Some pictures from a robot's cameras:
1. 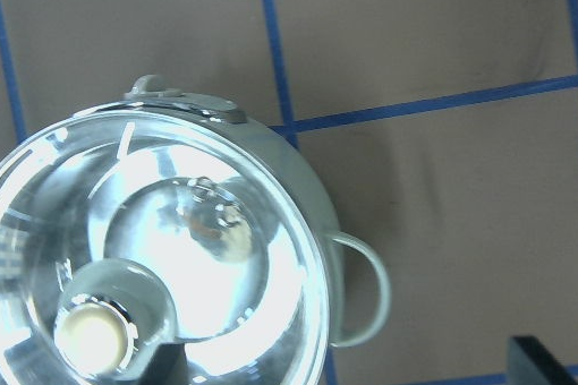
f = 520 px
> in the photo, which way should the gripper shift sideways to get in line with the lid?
Left.
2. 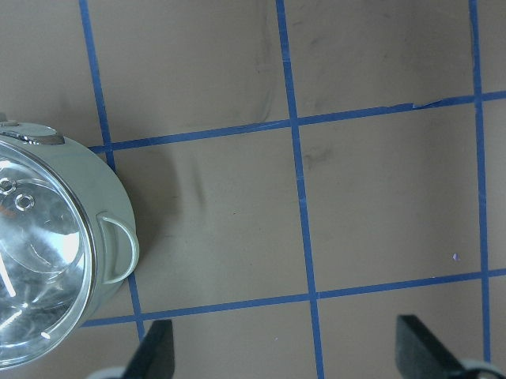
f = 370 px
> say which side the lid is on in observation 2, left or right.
Left.
